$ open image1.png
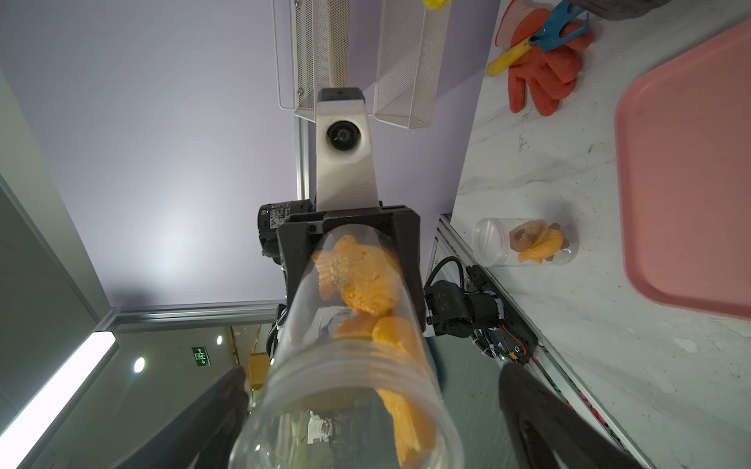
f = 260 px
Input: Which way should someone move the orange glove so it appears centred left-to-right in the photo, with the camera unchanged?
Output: Left
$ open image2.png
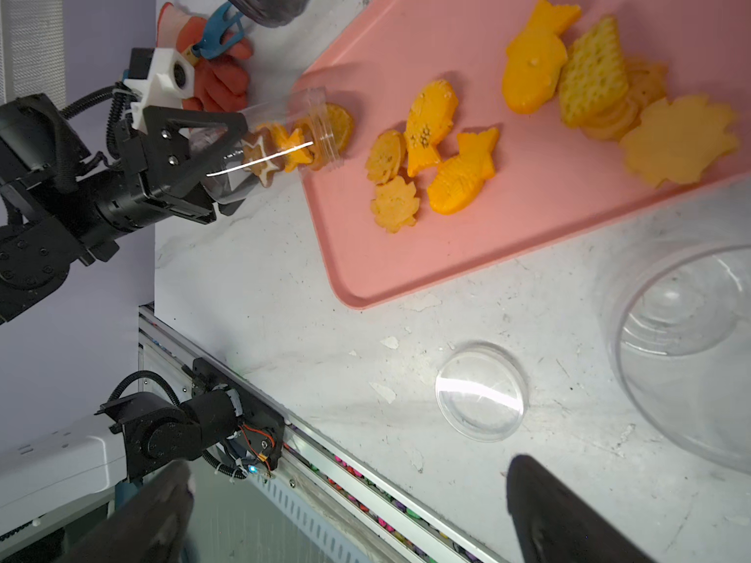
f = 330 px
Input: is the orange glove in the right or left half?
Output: Left
